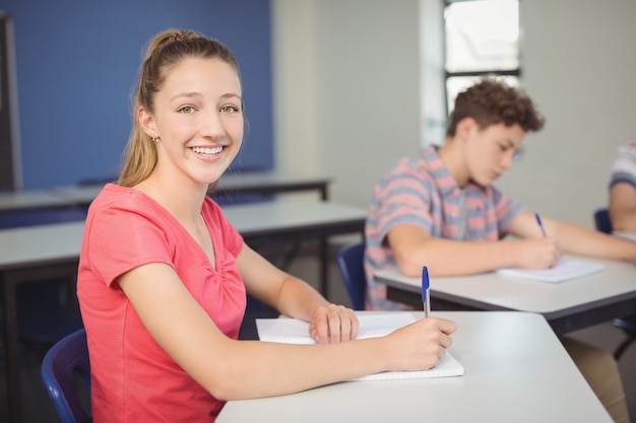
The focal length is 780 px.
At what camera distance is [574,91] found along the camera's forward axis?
5.19 meters

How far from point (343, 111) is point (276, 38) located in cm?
83

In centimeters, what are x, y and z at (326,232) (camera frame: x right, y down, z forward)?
(4, 10, 365)

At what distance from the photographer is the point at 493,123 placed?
2.37m

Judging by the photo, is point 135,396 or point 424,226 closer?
point 135,396

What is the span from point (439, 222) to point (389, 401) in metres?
1.19

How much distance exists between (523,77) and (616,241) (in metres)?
3.20

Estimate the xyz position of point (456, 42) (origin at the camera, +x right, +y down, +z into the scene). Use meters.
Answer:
(1.05, -1.29, 5.90)

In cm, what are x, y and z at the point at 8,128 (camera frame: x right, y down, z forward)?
(-205, -55, 514)

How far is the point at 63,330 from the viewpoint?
2727mm

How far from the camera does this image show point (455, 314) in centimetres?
173

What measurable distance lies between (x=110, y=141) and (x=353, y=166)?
1.93 metres

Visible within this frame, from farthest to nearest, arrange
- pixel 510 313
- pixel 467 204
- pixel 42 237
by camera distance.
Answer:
pixel 42 237
pixel 467 204
pixel 510 313

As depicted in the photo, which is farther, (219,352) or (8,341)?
(8,341)

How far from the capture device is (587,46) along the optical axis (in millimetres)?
5102

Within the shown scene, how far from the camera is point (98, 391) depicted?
1434mm

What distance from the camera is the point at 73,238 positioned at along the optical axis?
10.3 ft

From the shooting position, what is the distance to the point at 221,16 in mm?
6043

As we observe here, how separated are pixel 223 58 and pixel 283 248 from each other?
16.0ft

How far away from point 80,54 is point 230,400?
15.3 feet

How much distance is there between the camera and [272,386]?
1252 mm

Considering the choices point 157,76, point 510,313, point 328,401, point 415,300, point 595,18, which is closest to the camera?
point 328,401

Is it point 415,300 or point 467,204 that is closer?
point 415,300
